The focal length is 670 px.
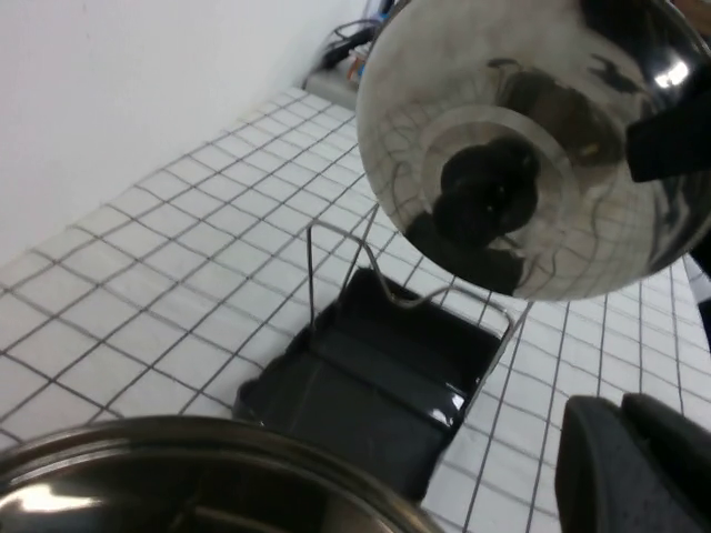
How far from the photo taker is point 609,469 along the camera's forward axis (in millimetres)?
86

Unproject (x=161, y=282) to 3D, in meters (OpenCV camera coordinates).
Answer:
(-0.161, 0.006, 0.572)

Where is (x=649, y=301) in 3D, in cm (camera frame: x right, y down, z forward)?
(35.2, 3.1, 79.9)

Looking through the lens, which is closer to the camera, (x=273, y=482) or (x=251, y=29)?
(x=273, y=482)

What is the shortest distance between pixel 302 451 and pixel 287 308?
11.80 inches

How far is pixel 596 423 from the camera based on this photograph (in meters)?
0.098

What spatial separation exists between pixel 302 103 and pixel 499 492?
2.228 ft

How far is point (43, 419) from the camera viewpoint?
0.427 meters

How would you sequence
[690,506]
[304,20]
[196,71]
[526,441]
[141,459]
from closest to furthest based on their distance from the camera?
[690,506] → [141,459] → [526,441] → [196,71] → [304,20]

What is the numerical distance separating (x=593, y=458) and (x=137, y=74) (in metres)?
0.560

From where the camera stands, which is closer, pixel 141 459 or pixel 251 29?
pixel 141 459

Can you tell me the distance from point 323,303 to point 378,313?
0.058m

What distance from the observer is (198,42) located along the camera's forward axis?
0.638m

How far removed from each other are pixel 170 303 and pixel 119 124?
0.543ft

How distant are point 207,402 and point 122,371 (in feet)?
0.213

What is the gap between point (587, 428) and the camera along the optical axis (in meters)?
0.098

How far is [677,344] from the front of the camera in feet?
2.407

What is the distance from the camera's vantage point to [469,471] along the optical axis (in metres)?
0.489

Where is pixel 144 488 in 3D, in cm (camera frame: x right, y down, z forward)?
(-8.7, 9.0, 28.4)

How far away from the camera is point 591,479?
90 mm

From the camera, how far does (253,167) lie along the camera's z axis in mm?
790

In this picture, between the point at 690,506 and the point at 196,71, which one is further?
the point at 196,71

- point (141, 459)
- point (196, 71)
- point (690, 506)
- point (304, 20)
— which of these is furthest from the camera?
point (304, 20)
